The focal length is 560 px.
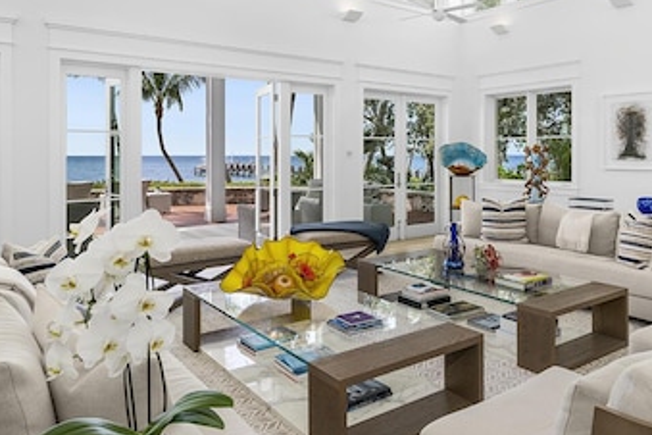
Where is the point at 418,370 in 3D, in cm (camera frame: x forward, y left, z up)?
(335, -55, -87)

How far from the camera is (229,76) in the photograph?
21.3ft

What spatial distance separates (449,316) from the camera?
147 inches

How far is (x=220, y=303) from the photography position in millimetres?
3570

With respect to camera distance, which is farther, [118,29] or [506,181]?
[506,181]

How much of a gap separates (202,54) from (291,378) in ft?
13.3

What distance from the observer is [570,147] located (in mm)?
7133

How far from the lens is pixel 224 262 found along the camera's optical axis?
5101 millimetres

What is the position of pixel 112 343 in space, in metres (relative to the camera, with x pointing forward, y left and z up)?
(1.27, 0.43, -0.25)

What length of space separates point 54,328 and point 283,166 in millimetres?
5922

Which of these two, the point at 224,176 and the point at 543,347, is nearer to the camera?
the point at 543,347

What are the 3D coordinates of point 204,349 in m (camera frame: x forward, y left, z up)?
(3.90, 0.76, -0.82)

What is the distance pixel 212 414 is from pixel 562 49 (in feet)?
22.9

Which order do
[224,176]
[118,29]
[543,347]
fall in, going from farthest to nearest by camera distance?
1. [224,176]
2. [118,29]
3. [543,347]

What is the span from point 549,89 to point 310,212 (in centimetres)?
363

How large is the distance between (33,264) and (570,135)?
20.4ft

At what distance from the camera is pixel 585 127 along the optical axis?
676 centimetres

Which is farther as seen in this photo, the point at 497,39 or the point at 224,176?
the point at 224,176

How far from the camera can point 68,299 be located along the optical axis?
4.16ft

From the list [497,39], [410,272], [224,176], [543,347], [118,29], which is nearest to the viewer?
[543,347]

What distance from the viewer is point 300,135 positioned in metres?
7.22

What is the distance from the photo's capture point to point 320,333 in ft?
9.69

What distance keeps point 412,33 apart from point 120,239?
7.28m
